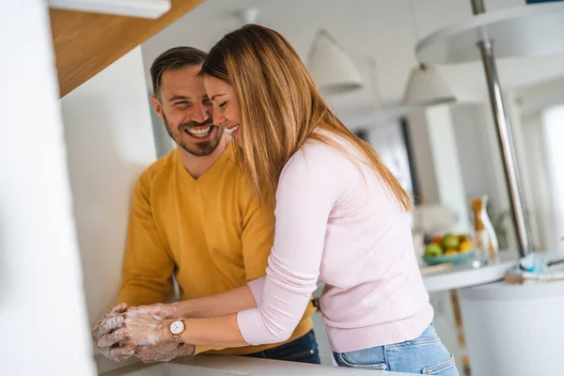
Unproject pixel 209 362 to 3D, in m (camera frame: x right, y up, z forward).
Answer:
(-0.15, -0.35, 1.22)

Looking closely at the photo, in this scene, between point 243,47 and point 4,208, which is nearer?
point 4,208

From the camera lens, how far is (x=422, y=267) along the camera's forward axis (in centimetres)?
265

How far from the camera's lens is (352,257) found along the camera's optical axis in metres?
1.10

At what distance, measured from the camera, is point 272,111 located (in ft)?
3.69

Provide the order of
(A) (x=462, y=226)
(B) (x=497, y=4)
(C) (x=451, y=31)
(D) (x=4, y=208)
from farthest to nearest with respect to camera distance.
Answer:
(A) (x=462, y=226) > (B) (x=497, y=4) > (C) (x=451, y=31) > (D) (x=4, y=208)

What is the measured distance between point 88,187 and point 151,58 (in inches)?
27.6

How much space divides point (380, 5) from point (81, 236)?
3425 mm

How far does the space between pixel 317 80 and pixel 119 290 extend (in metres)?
1.93

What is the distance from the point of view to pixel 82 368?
1.80 ft

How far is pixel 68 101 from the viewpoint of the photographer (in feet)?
4.69

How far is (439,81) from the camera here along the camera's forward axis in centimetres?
391

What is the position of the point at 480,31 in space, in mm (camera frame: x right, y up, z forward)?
(627, 494, 1898)

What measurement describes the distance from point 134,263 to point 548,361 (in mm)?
1247

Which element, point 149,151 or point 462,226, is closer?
point 149,151

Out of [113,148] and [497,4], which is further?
[497,4]

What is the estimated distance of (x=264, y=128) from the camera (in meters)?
1.13

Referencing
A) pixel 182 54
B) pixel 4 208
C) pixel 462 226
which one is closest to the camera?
pixel 4 208

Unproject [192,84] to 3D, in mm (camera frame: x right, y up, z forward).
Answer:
(-211, 244, 1415)

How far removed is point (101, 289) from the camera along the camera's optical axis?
1438mm

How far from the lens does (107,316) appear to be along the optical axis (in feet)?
3.79

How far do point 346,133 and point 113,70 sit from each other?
0.68 meters

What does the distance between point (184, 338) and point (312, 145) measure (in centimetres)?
42
